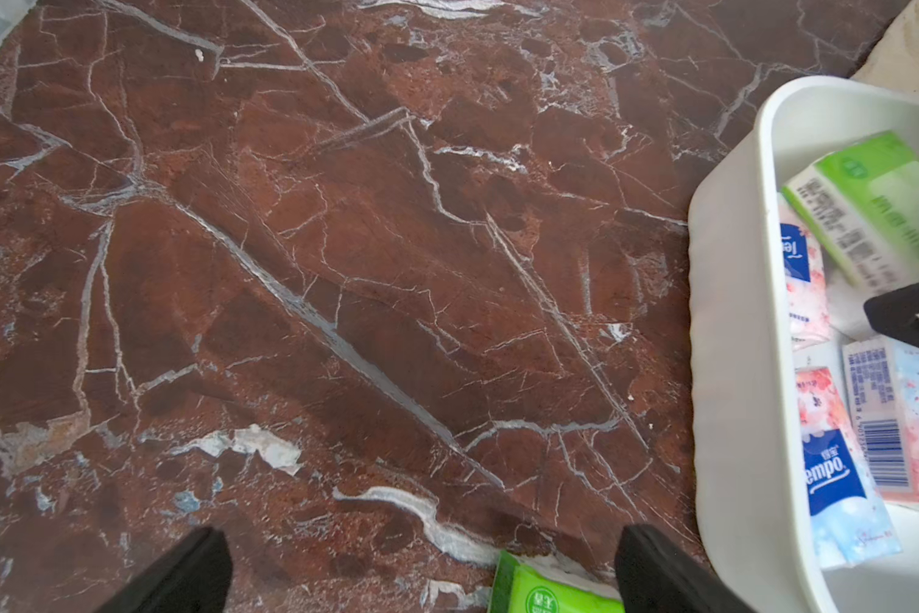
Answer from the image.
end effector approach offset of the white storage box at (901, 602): 5.1 centimetres
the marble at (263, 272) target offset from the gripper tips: Left: 7.9 centimetres / up: 1.2 centimetres / forward: 13.1 centimetres
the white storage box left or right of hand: Right
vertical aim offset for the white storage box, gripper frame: Down: 11.1 centimetres
